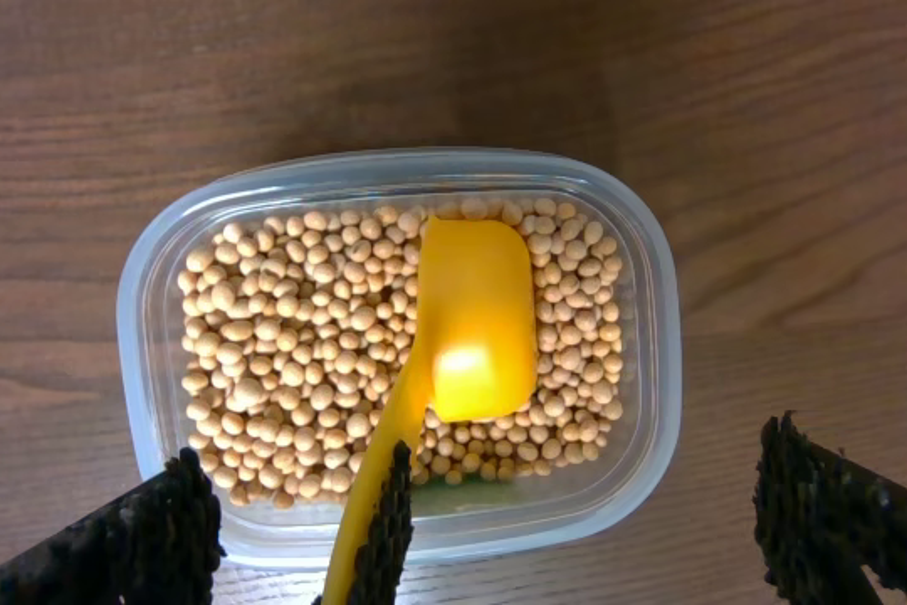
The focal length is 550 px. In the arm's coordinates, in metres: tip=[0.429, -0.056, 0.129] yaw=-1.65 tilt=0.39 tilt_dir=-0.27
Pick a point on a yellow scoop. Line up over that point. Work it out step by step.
Yellow scoop: at (469, 368)
Spot straight below the gripper: (455, 411)
Gap right in the image ≈ 0.004 m
Gap up in the image ≈ 0.013 m
Image right, in the arm's axes = (cos(yaw), sin(yaw)) = (cos(-1.65), sin(-1.65)) = (-0.079, -0.997)
Image up, in the arm's axes = (-sin(yaw), cos(yaw)) = (0.997, -0.079)
Move = gap right × image right + gap up × image up = 0.004 × (-0.079, -0.997) + 0.013 × (0.997, -0.079) = (0.013, -0.005) m
Target = tip + move = (0.429, -0.056) + (0.013, -0.005) = (0.442, -0.061) m
Distance to move = √(0.013² + (-0.005)²) = 0.014 m
Lined up to begin with (within 0.02 m)? 0.014 < 0.02, so yes
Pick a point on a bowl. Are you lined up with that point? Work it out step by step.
Bowl: at (481, 520)
Spot straight below the gripper: (455, 411)
Gap right in the image ≈ 0.009 m
Gap up in the image ≈ -0.036 m
Image right, in the arm's axes = (cos(yaw), sin(yaw)) = (cos(-1.65), sin(-1.65)) = (-0.079, -0.997)
Image up, in the arm's axes = (-sin(yaw), cos(yaw)) = (0.997, -0.079)
Move = gap right × image right + gap up × image up = 0.009 × (-0.079, -0.997) + (-0.036) × (0.997, -0.079) = (-0.037, -0.006) m
Target = tip + move = (0.429, -0.056) + (-0.037, -0.006) = (0.392, -0.062) m
Distance to move = √((-0.037)² + (-0.006)²) = 0.037 m
Lined up (within 0.02 m)? 0.037 ≥ 0.02, so no
